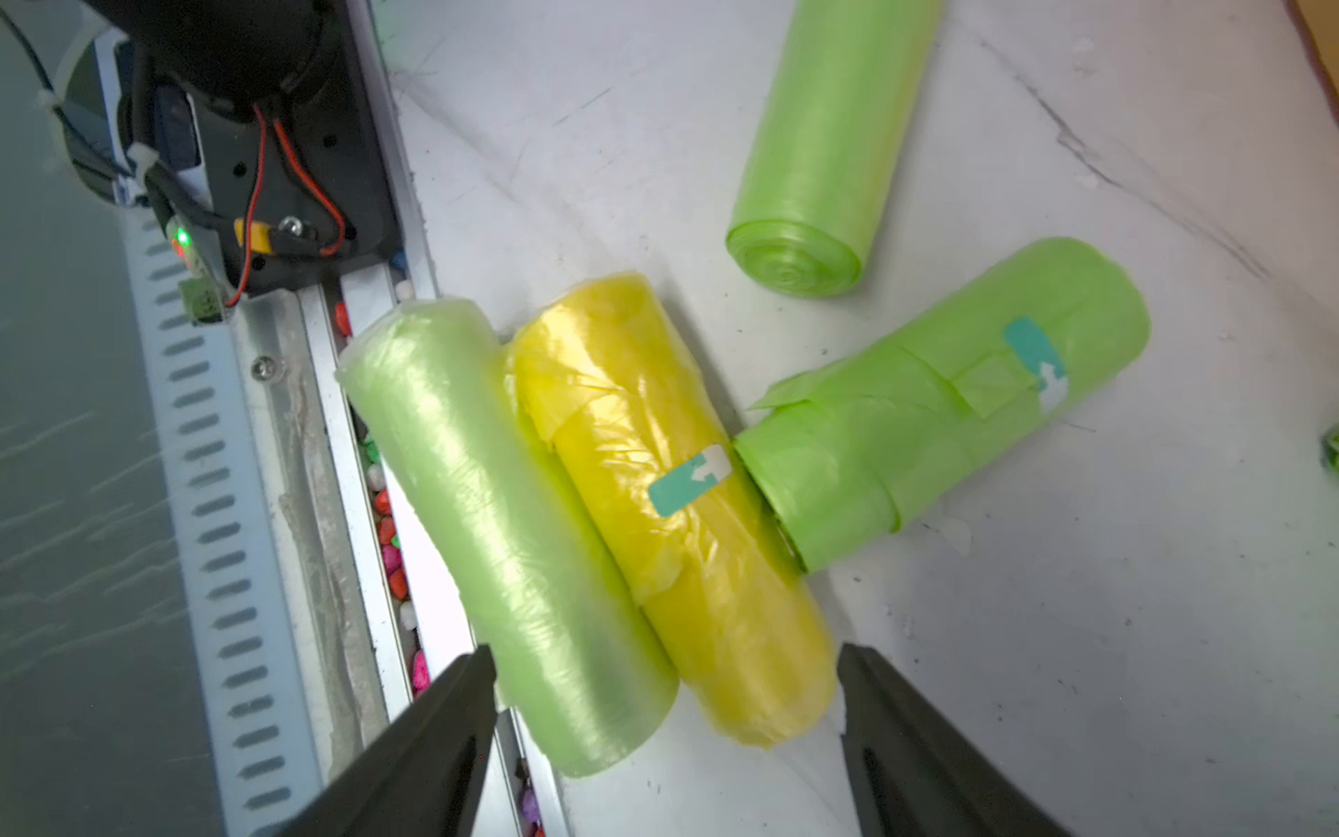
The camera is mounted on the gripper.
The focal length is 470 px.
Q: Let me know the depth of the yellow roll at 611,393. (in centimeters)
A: Around 13.9 cm.
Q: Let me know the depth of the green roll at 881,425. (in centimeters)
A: Around 13.6 cm.
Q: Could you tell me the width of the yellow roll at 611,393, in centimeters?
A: Somewhere near 4.6 cm.
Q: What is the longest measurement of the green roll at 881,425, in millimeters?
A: close to 125 mm
